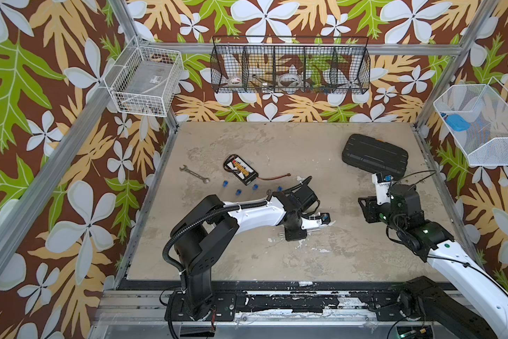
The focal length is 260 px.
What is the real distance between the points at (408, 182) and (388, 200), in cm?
35.7
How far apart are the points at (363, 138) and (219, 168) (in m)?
0.620
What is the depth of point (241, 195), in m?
0.997
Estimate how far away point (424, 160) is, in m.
1.124
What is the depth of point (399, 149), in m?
1.061
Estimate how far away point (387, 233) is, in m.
0.715
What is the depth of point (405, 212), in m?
0.617
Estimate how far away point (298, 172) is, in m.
1.046
